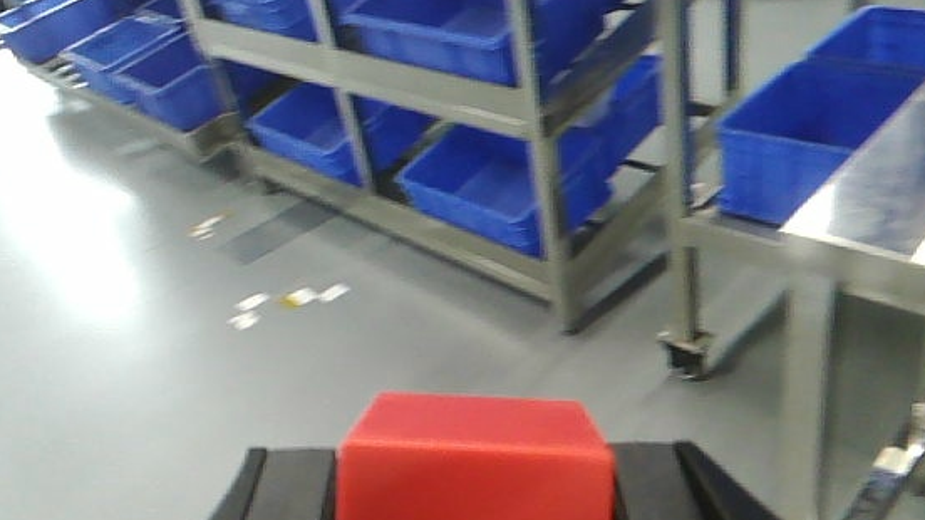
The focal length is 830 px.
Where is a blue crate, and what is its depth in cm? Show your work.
Position in the image: (800, 126)
Edges: (719, 204), (857, 65)
Size in pixels = sqrt((857 - 719)**2 + (204 - 65)**2) = 196 px
True size ~ 35.5 cm
Distance = focal length * true size / size in pixels = 830 * 35.5 / 196 = 150.3 cm
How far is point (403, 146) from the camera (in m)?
2.23
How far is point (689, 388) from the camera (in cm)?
160.4
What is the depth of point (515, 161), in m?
2.13
